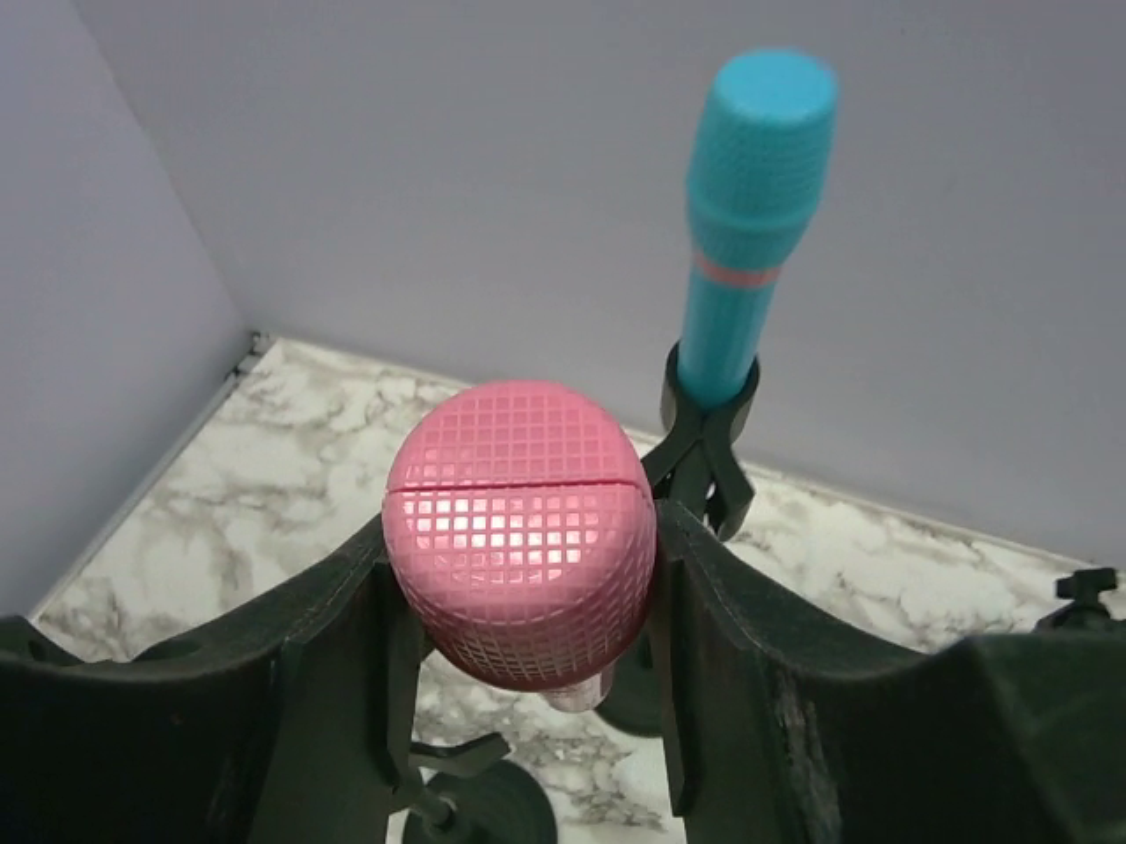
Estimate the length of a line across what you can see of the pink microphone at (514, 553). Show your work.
Real size ≈ 4.4 cm
Endpoints: (471, 674), (572, 392)
Size in pixels = sqrt((572 - 471)^2 + (674 - 392)^2) = 300 px
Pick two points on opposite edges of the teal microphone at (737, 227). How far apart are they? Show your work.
Real size ≈ 3.8 cm
Endpoints: (688, 216), (798, 242)
Size in pixels = sqrt((798 - 688)^2 + (242 - 216)^2) = 113 px
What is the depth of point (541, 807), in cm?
49.5
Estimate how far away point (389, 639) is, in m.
0.10
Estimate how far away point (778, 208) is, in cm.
21.5
